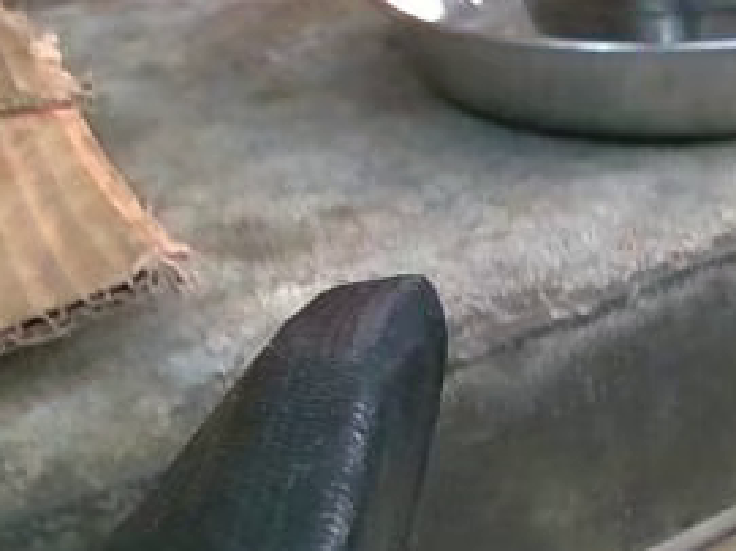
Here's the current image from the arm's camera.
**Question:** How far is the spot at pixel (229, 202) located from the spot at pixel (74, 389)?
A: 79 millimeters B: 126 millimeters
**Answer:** A

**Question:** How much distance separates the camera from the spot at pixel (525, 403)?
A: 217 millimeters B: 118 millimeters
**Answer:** A

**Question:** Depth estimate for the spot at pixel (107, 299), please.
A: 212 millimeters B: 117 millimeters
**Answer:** A

